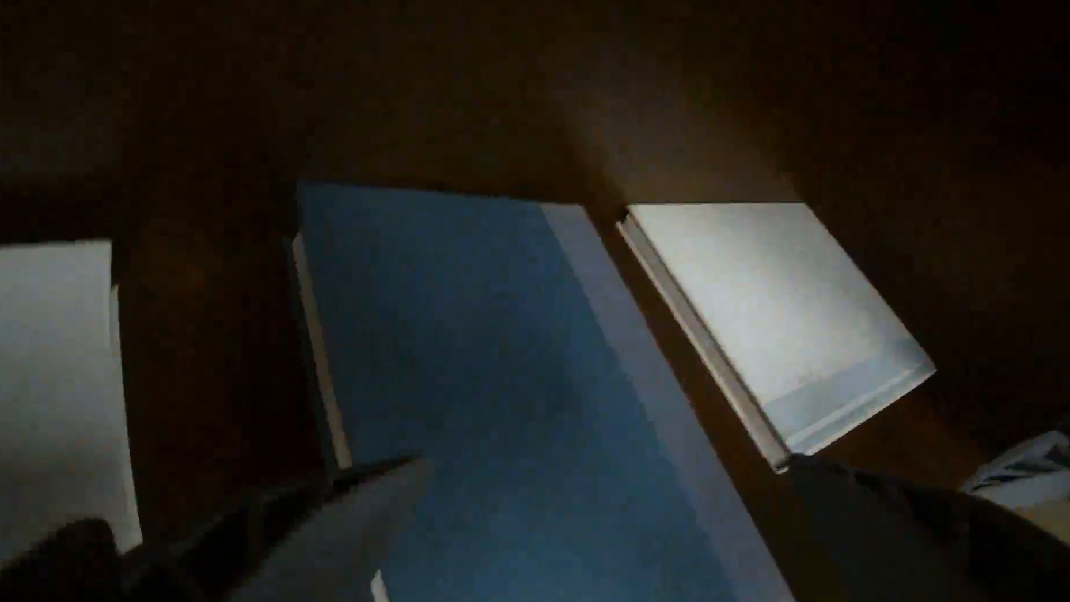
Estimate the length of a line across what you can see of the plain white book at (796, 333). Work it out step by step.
Actual size ≈ 18.5 cm
Edge pixels: (710, 203), (858, 425)
Size in the image = √((858 - 710)² + (425 - 203)²) = 267 px
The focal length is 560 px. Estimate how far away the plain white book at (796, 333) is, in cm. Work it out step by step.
Depth = focal length × actual size / size in the image = 560 × 18.5 / 267 = 38.8 cm
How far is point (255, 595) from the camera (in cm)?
6.3
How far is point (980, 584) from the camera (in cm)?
6.2
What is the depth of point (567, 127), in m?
0.284
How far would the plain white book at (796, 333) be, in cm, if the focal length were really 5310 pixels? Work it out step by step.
Depth = focal length × actual size / size in the image = 5310 × 18.5 / 267 = 367.9 cm
